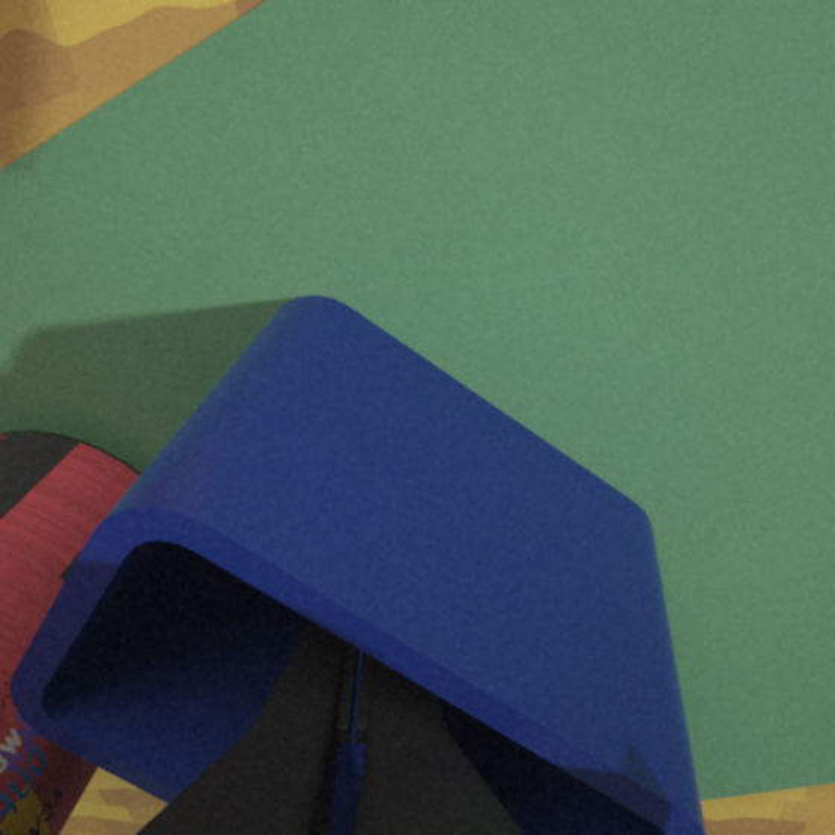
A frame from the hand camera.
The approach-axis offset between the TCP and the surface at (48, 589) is 0.4 in.
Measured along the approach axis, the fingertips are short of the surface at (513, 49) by 1.7 in.
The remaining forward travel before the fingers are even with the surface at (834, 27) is 1.4 in.
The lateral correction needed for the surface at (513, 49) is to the right.
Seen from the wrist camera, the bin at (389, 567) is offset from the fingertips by 0.2 in to the right.
